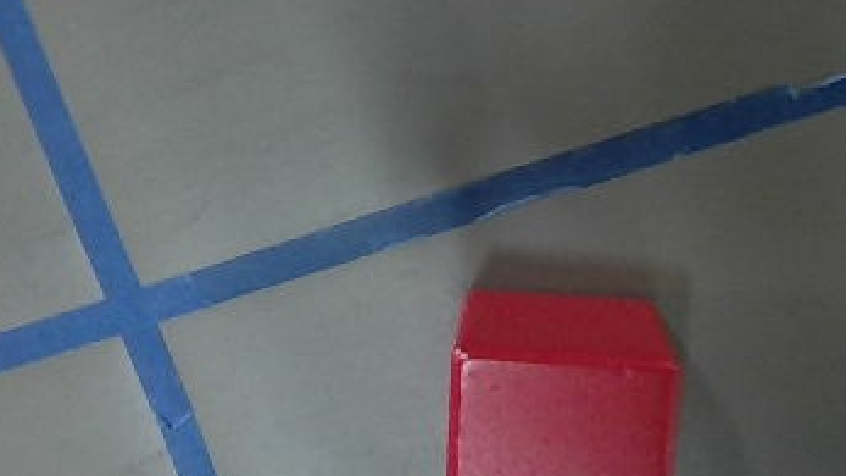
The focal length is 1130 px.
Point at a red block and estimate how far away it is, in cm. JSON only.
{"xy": [564, 379], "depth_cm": 23.9}
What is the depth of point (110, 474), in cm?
29.4
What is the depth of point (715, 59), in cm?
26.7
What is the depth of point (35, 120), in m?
0.275
